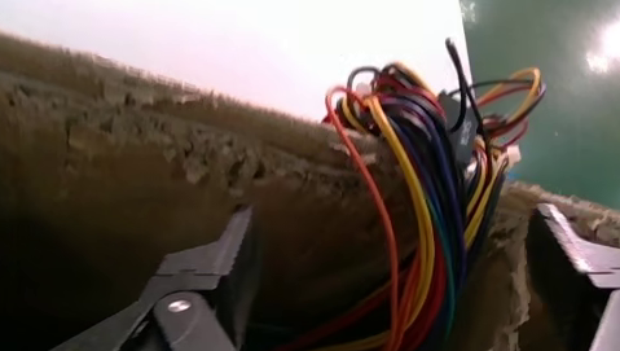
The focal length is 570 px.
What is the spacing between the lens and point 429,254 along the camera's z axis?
0.170m

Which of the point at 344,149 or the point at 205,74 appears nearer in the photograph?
the point at 344,149

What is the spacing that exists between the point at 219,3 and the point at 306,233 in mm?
420

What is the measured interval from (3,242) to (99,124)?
0.233ft

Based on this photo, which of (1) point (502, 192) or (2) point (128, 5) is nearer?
(1) point (502, 192)

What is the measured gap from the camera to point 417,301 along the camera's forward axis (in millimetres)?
179

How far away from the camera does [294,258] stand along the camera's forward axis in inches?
8.30

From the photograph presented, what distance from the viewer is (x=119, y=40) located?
1.624ft

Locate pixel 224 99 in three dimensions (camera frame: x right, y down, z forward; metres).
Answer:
(-0.023, -0.021, 0.160)

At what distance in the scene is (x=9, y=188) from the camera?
0.174 m

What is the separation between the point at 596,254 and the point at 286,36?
487 mm

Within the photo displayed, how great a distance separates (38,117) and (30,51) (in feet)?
0.057

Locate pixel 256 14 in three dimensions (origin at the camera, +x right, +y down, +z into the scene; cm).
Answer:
(-5.1, -15.9, 57.5)

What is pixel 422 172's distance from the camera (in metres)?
0.165

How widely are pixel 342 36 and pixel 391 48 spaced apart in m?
0.061

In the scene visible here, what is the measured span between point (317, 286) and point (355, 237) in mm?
39

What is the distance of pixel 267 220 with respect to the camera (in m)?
0.191

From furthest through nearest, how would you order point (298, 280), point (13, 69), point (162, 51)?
point (162, 51) > point (298, 280) > point (13, 69)

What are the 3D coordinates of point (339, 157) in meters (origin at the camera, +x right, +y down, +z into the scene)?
(0.009, -0.005, 0.172)

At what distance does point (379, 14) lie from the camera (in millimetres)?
654

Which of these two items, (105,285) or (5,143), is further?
(105,285)

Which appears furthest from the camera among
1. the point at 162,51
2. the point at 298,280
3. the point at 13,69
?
the point at 162,51

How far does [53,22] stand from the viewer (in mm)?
479
